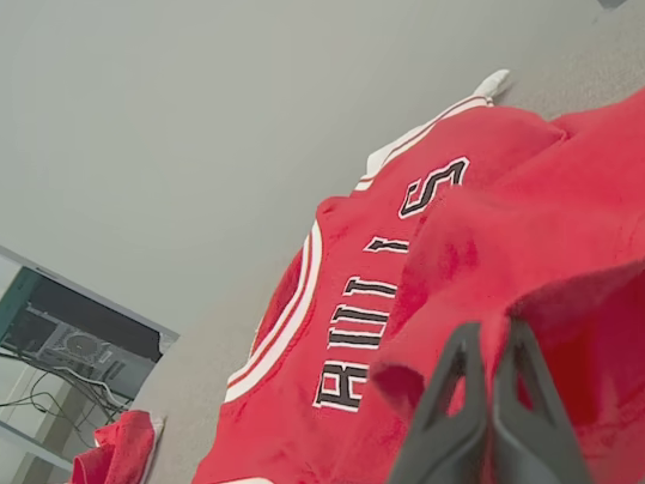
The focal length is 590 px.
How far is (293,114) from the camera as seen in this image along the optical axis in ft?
2.540

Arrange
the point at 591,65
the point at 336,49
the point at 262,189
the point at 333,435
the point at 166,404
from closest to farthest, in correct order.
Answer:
the point at 333,435 < the point at 591,65 < the point at 166,404 < the point at 336,49 < the point at 262,189

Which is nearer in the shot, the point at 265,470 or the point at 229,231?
the point at 265,470

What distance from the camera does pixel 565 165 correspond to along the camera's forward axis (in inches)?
7.72

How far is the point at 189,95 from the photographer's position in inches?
31.20

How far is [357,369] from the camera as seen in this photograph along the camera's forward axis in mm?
283

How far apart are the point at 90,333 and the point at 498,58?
1253mm

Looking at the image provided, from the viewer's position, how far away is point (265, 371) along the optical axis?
15.50 inches

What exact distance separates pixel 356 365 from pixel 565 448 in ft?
0.726

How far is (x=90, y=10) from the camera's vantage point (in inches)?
29.50

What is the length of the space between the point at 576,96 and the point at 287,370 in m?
0.231

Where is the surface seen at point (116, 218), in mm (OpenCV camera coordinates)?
(-287, -31, 968)

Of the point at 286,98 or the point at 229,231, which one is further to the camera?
the point at 229,231

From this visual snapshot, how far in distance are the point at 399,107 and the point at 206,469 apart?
1.594ft

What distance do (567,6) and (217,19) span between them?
1.252 ft

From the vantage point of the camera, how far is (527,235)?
5.75 inches

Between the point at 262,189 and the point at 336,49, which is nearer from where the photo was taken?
the point at 336,49

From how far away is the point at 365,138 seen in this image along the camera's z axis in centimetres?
77.1

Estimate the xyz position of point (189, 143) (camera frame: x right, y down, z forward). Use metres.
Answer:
(-0.162, -0.125, 0.842)

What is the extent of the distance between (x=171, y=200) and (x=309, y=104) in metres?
0.273

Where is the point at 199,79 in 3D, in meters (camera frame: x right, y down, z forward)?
(-0.138, -0.190, 0.775)

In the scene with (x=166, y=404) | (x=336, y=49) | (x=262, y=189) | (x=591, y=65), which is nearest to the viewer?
(x=591, y=65)

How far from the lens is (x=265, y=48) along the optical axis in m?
0.723
